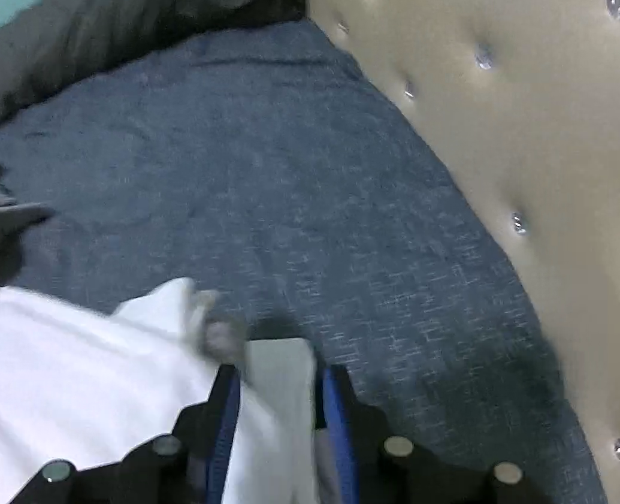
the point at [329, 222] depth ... 32cm
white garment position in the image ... [72, 411]
